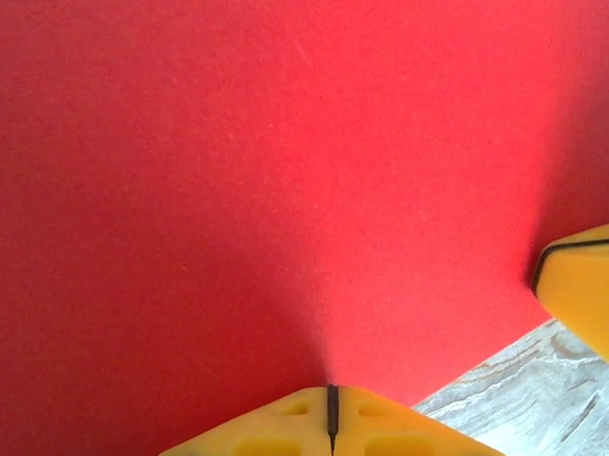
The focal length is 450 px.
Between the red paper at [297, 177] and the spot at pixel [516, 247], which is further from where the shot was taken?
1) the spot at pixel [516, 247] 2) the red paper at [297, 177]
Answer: 1)
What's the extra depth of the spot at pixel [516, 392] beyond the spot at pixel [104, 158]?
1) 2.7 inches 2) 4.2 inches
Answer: 1)
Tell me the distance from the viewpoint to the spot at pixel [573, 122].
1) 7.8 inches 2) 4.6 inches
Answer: 2)
